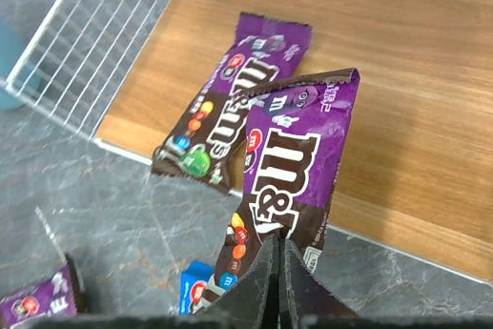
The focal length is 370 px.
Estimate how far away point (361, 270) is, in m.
0.22
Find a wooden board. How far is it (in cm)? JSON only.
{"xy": [457, 56], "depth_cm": 23.4}
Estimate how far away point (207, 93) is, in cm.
25.2
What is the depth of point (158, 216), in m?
0.27
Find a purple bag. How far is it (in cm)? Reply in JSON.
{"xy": [269, 48], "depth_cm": 25.0}
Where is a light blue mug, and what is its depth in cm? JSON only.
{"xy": [2, 43], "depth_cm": 29.0}
